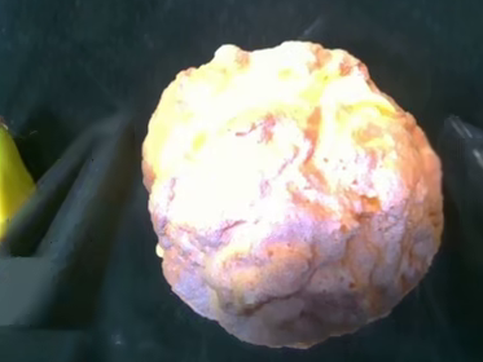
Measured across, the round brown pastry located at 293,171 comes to 0.065 meters.
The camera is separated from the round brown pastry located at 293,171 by 0.083 meters.
